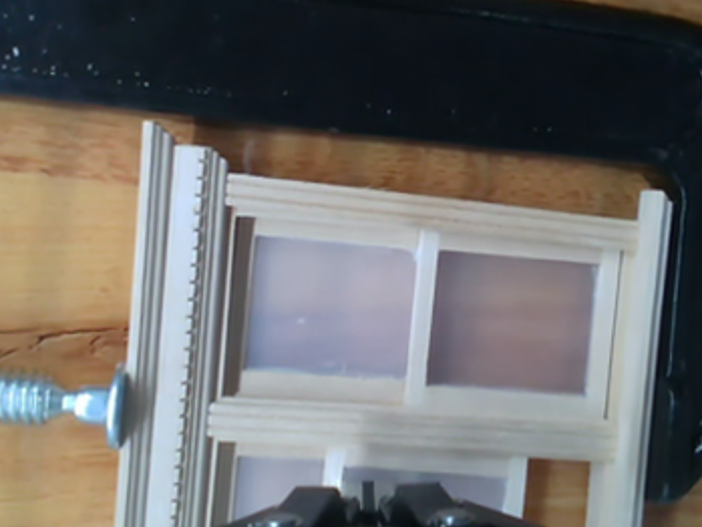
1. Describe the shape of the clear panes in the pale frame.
The clear panes are rectangular.
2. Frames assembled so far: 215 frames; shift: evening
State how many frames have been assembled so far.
215 frames
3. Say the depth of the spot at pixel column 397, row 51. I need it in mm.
253 millimeters.
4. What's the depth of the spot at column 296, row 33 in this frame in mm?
250 millimeters.
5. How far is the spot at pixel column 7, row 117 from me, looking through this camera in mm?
257 millimeters.
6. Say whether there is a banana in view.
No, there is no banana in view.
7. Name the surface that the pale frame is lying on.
A brown wooden surface
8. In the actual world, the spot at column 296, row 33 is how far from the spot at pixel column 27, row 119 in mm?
79 millimeters.
